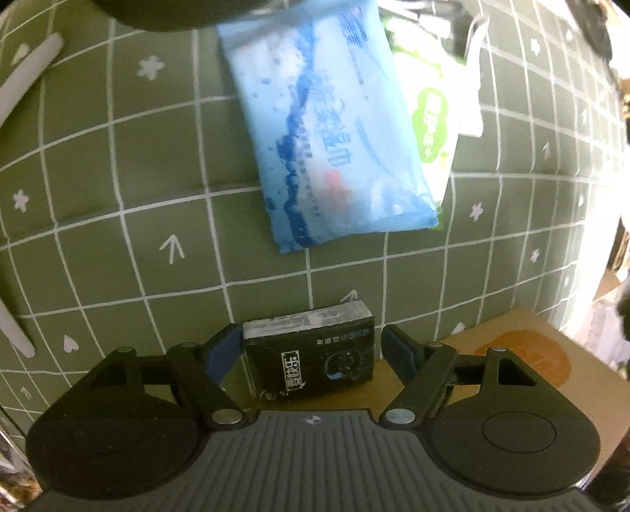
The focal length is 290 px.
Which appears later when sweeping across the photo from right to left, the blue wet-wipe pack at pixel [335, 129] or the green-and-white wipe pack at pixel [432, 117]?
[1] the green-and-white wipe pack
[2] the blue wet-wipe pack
[2] the blue wet-wipe pack

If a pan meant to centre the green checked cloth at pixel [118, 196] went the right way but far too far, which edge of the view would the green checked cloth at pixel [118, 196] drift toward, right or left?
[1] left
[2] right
[2] right

